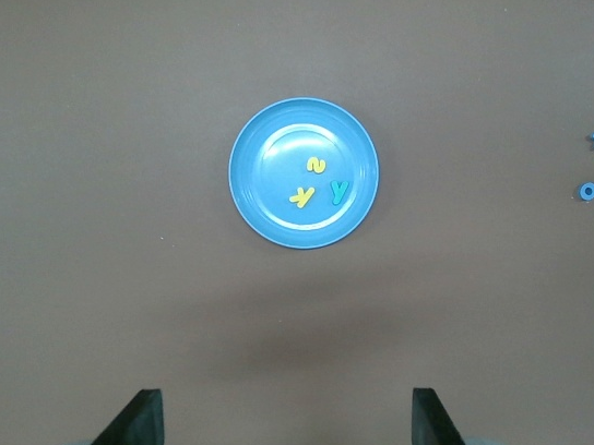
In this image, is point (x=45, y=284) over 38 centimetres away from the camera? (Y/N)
Y
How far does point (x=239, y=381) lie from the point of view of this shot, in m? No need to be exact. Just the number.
0.62
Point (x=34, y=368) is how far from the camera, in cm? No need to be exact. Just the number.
61
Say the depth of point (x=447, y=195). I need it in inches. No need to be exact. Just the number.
23
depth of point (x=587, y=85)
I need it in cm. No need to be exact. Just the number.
57
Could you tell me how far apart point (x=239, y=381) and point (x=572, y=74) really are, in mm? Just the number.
641
